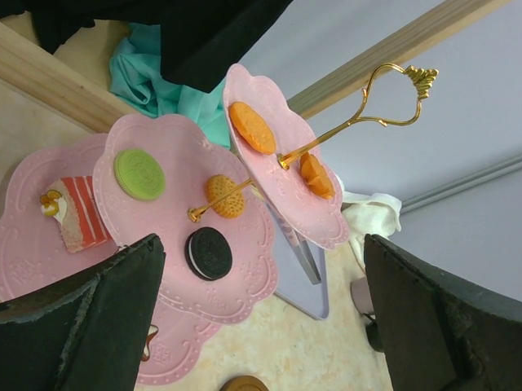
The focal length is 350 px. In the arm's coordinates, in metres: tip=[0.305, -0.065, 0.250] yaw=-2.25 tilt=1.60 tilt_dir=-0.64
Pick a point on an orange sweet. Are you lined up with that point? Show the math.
Orange sweet: pixel (253, 129)
Where the gripper would land, going straight down: (23, 360)
Error right in the picture ≈ 0.010 m
Error up in the picture ≈ 0.105 m
Picture right, in the arm's axes = (cos(yaw), sin(yaw)) = (cos(-2.25), sin(-2.25)) = (-0.628, -0.778)
Picture up, in the arm's axes = (-sin(yaw), cos(yaw)) = (0.778, -0.628)
Move = error right * picture right + error up * picture up = 0.010 * (-0.628, -0.778) + 0.105 * (0.778, -0.628) = (0.075, -0.074) m
New position = tip + move = (0.305, -0.065) + (0.075, -0.074) = (0.380, -0.139) m
Distance to move = sqrt(0.075^2 + (-0.074)^2) = 0.105 m
Lined up (within 0.02 m)? 0.105 >= 0.02, so no
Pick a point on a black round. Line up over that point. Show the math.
Black round: pixel (207, 244)
Where the gripper would land, going straight down: (23, 360)
Error right in the picture ≈ 0.064 m
Error up in the picture ≈ 0.085 m
Picture right, in the arm's axes = (cos(yaw), sin(yaw)) = (cos(-2.25), sin(-2.25)) = (-0.628, -0.778)
Picture up, in the arm's axes = (-sin(yaw), cos(yaw)) = (0.778, -0.628)
Move = error right * picture right + error up * picture up = 0.064 * (-0.628, -0.778) + 0.085 * (0.778, -0.628) = (0.026, -0.103) m
New position = tip + move = (0.305, -0.065) + (0.026, -0.103) = (0.331, -0.168) m
Distance to move = sqrt(0.026^2 + (-0.103)^2) = 0.106 m
Already lined up (within 0.02 m)? 0.106 >= 0.02, so no
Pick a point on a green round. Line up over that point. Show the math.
Green round: pixel (140, 175)
Where the gripper would land, going straight down: (23, 360)
Error right in the picture ≈ -0.009 m (measured in the arm's xy plane; from this camera angle, the point appears right of the landing spot)
Error up in the picture ≈ 0.113 m
Picture right, in the arm's axes = (cos(yaw), sin(yaw)) = (cos(-2.25), sin(-2.25)) = (-0.628, -0.778)
Picture up, in the arm's axes = (-sin(yaw), cos(yaw)) = (0.778, -0.628)
Move = error right * picture right + error up * picture up = -0.009 * (-0.628, -0.778) + 0.113 * (0.778, -0.628) = (0.094, -0.064) m
New position = tip + move = (0.305, -0.065) + (0.094, -0.064) = (0.399, -0.129) m
Distance to move = sqrt(0.094^2 + (-0.064)^2) = 0.114 m
Already lined up (within 0.02 m)? 0.114 >= 0.02, so no
